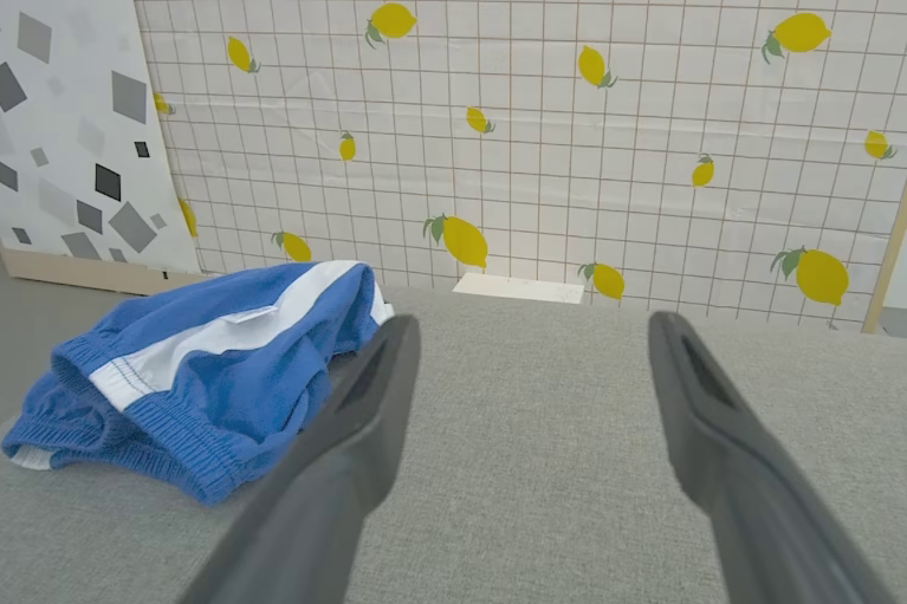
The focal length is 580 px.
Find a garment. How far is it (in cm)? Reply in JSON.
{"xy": [179, 396], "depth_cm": 28.0}
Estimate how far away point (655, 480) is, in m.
0.294
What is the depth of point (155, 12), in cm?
98.7
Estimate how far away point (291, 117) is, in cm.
101.8
